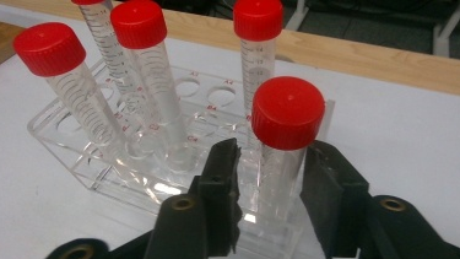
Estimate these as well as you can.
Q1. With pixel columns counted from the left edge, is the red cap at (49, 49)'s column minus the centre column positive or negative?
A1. negative

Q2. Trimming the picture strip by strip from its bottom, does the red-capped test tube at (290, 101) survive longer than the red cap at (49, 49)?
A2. no

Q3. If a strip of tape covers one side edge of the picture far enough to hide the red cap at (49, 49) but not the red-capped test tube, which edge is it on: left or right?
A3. left

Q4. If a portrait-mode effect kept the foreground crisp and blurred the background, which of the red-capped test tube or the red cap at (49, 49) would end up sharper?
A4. the red-capped test tube

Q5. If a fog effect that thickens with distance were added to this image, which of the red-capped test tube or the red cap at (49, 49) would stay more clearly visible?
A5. the red-capped test tube

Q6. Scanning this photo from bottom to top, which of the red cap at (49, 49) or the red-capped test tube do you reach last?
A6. the red cap

